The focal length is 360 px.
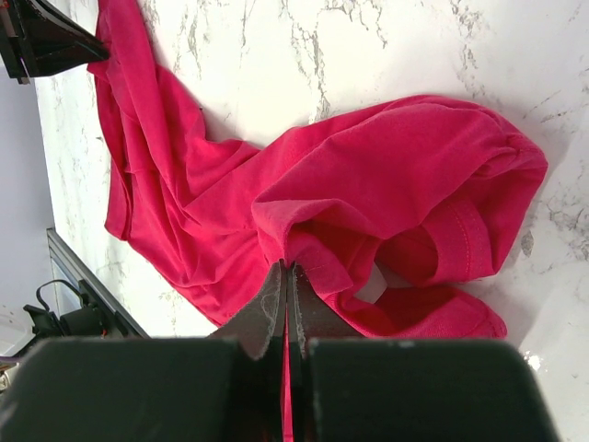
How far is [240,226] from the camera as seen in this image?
30.9 centimetres

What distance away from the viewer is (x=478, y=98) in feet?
0.61

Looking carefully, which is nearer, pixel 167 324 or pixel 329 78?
pixel 329 78

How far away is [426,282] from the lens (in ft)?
0.69

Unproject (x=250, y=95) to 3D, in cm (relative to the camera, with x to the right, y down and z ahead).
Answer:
(-3.5, -10.5, 29.7)

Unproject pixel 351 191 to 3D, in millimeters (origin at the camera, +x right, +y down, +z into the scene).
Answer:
(30, -16, 183)

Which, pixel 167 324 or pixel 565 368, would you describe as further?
pixel 167 324

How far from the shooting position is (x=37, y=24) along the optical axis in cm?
34.3

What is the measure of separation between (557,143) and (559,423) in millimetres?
151

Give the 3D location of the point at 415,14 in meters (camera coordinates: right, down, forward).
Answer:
(0.068, -0.115, 0.198)

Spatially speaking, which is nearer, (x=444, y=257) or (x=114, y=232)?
(x=444, y=257)

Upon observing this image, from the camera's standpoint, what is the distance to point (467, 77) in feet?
0.62

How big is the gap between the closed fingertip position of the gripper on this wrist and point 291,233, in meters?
0.02

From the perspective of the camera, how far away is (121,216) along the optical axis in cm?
49.3

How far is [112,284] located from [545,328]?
0.63 meters

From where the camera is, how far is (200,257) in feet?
1.25

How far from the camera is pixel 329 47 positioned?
9.40 inches

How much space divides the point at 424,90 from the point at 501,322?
0.13 meters

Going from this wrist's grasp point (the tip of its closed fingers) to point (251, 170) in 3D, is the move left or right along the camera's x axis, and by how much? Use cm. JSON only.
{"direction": "left", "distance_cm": 3.2}

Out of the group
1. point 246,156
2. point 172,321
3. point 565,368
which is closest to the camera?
point 565,368

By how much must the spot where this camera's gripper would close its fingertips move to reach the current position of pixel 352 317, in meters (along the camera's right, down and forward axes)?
(0.032, 0.027, 0.032)

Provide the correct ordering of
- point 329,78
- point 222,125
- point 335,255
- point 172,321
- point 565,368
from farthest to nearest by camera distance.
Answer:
point 172,321 → point 222,125 → point 329,78 → point 565,368 → point 335,255

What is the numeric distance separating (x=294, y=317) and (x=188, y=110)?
30.6 cm

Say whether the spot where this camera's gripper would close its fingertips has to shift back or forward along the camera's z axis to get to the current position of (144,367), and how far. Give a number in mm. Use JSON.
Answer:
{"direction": "back", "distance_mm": 117}

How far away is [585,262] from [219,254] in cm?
29.0

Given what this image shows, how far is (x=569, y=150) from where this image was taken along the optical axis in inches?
6.54

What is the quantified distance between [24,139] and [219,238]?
643 mm
